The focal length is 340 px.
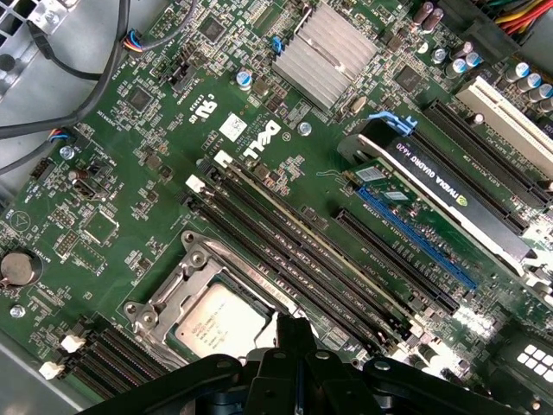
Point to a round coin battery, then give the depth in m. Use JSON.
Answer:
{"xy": [15, 268], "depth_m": 0.204}

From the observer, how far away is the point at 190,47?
20.1cm

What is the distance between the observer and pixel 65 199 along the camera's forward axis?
20.8 centimetres

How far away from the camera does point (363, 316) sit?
0.208 m

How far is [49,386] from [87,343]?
0.037 meters

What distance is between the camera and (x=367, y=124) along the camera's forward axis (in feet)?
0.456

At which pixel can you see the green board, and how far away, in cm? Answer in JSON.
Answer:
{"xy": [148, 130], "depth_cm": 20.6}

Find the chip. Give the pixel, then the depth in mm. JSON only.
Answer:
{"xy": [216, 324], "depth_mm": 204}

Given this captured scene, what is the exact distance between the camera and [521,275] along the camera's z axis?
141 millimetres

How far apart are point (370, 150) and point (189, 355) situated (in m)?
0.159

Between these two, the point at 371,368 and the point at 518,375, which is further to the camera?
the point at 518,375

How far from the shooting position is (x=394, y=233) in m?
0.209

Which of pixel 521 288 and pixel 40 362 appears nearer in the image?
pixel 521 288

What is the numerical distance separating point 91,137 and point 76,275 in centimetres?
8.5

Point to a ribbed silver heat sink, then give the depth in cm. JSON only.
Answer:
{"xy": [324, 47], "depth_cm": 19.5}

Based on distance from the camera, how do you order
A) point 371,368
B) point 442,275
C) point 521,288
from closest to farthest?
point 371,368
point 521,288
point 442,275

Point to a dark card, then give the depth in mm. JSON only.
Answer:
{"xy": [449, 194], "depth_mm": 136}

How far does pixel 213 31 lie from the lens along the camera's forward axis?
0.202 m

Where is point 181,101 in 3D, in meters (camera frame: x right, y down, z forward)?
(-0.056, -0.067, 0.205)

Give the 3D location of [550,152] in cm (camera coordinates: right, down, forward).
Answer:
(15.7, -3.5, 19.2)

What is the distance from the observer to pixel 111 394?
0.689 ft

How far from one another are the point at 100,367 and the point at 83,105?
0.514 ft
